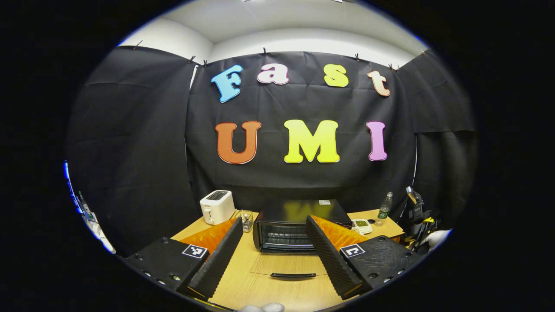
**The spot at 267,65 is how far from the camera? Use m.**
0.764

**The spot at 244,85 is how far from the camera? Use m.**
0.790

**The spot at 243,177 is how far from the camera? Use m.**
0.792

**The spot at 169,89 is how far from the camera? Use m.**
0.587

